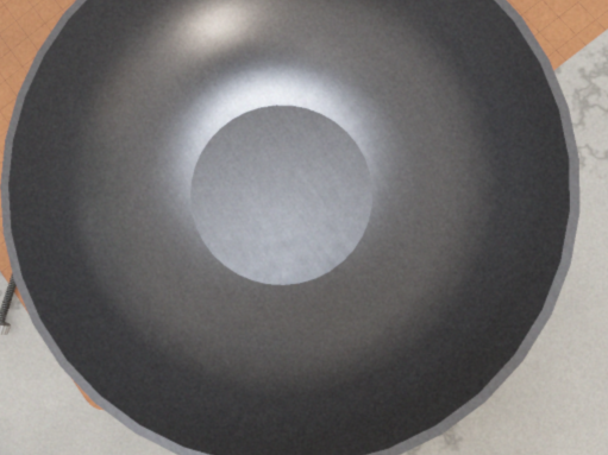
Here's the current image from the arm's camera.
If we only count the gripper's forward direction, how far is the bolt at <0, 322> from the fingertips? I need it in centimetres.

16.0 centimeters.

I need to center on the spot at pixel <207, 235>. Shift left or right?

Left.

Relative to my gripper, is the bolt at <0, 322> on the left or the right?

Left.

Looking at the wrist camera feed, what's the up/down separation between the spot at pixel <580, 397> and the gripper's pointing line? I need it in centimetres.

8.6 centimeters down.

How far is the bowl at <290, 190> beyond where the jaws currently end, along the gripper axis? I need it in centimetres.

16.8 centimeters.

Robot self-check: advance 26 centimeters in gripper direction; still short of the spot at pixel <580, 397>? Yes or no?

No.

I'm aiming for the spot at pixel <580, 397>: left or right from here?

Right.

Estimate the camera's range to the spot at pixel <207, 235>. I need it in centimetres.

25.7 centimeters.

